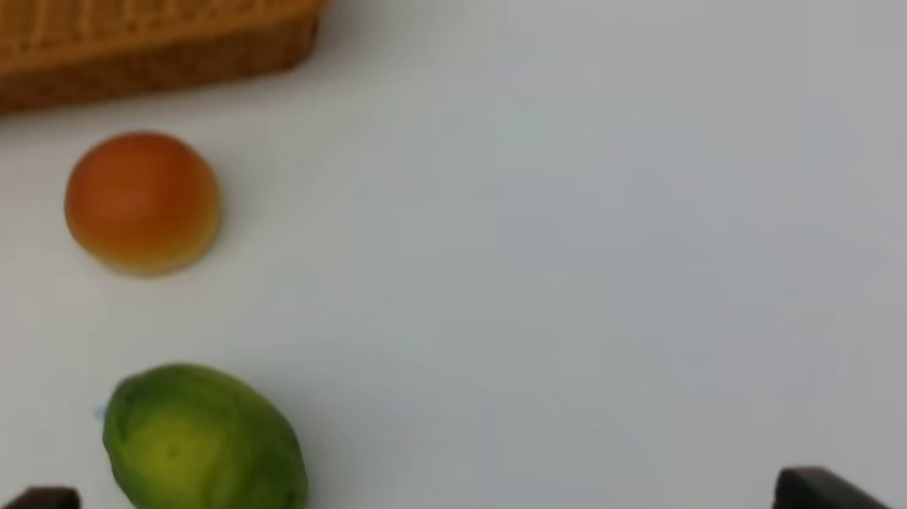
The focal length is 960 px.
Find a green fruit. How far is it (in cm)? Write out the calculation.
Location: (206, 458)
Edge pixels: (121, 485), (290, 429)
Apparent size = √((290 − 121)² + (485 − 429)²) = 178 px
Actual size ≈ 6.1 cm
Depth = focal length × actual size ÷ apparent size = 960 × 6.1 ÷ 178 = 32.9 cm
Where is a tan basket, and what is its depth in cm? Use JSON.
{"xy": [32, 0], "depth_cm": 55.4}
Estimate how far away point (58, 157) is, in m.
0.487
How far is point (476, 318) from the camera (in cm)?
40.4
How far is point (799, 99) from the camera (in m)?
0.449
